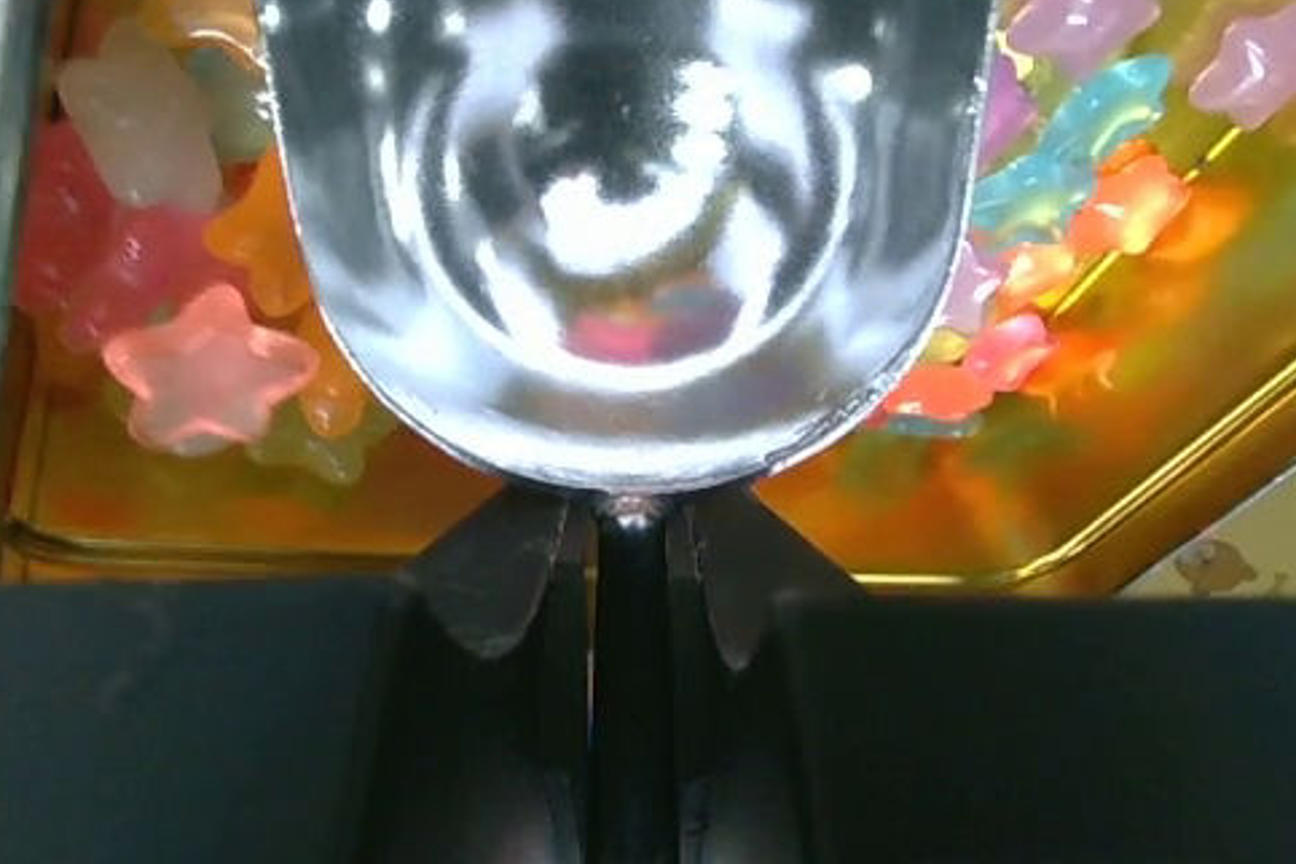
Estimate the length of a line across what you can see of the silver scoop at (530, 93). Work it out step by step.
Physical size ~ 5.9 cm
Edge pixels: (278, 106), (983, 71)
Apparent size = sqrt((983 - 278)**2 + (106 - 71)**2) = 706 px
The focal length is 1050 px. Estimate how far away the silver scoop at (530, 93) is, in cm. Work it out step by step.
Distance = focal length * physical size / apparent size = 1050 * 5.9 / 706 = 8.8 cm
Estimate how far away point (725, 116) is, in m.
0.09
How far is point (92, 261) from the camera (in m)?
0.13
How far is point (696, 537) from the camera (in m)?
0.09
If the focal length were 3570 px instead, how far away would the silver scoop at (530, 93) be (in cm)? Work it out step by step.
Distance = focal length * physical size / apparent size = 3570 * 5.9 / 706 = 29.8 cm
